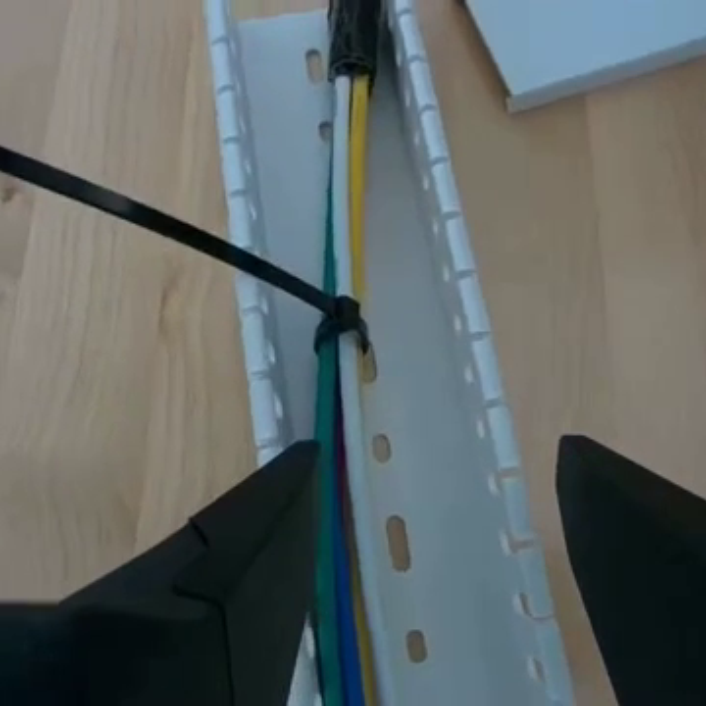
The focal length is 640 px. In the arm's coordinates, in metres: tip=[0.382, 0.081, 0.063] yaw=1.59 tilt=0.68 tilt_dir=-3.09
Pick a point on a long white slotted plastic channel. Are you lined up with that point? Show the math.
Long white slotted plastic channel: at (465, 599)
Spot straight below the gripper: (425, 504)
Error right in the image: about 0.009 m
Error up in the image: about -0.023 m
Image right, in the arm's axes = (cos(yaw), sin(yaw)) = (cos(1.59), sin(1.59)) = (-0.019, 1.000)
Image up, in the arm's axes = (-sin(yaw), cos(yaw)) = (-1.000, -0.019)
Move = error right * image right + error up * image up = 0.009 * (-0.019, 1.000) + (-0.023) * (-1.000, -0.019) = (0.023, 0.009) m
New position = tip + move = (0.382, 0.081) + (0.023, 0.009) = (0.405, 0.090) m
Distance to move = sqrt(0.023^2 + 0.009^2) = 0.025 m
Lined up (within 0.02 m)? 0.025 >= 0.02, so no
